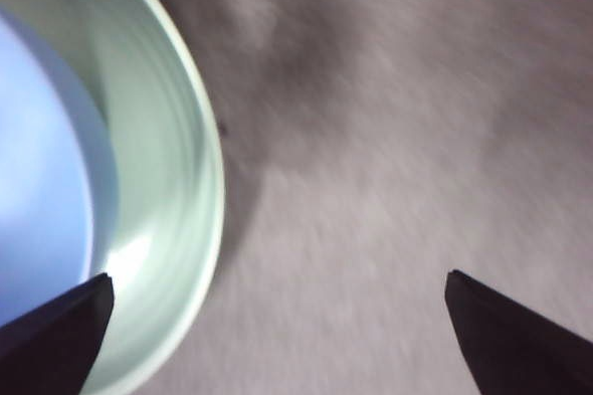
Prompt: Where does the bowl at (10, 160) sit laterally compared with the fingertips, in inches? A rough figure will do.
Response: Left 4 in.

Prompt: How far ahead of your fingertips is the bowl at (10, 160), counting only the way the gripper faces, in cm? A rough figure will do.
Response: About 7 cm.

